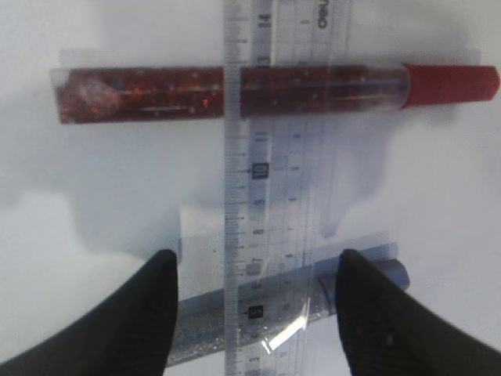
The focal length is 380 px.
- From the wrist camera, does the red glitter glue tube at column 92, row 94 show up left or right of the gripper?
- I'm going with left.
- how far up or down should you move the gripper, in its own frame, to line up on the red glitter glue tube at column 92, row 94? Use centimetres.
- You need 5.7 cm up.
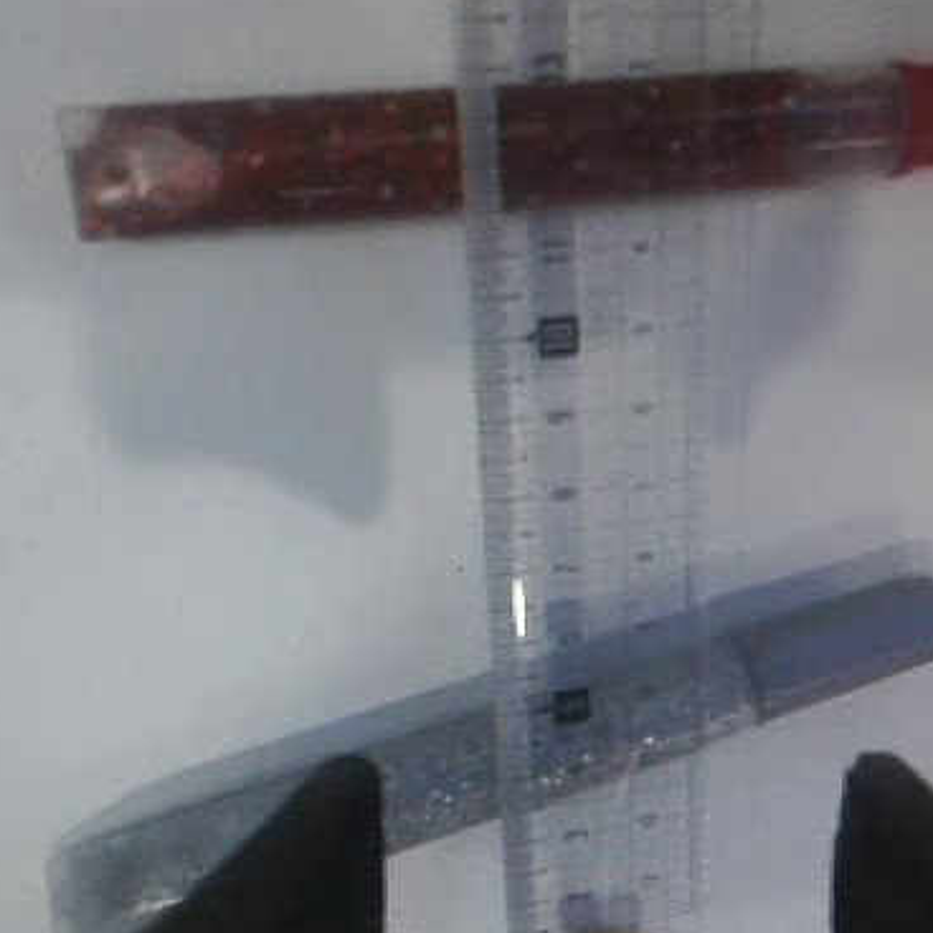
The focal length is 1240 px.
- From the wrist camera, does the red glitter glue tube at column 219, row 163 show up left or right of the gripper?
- I'm going with left.
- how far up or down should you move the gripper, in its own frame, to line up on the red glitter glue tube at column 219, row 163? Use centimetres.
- You need 5.9 cm up.
